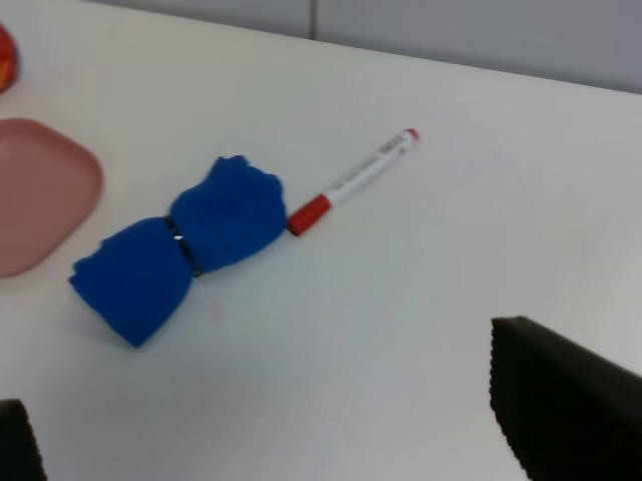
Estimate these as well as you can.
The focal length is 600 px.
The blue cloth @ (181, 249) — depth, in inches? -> 14.9 inches.
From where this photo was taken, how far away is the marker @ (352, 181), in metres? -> 0.456 metres.
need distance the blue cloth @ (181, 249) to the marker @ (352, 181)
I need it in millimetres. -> 145 millimetres.
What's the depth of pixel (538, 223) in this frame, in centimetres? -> 44.6 centimetres.
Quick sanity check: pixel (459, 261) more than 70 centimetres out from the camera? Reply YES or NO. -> NO.
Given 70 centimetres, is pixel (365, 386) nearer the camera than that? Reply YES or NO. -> YES.
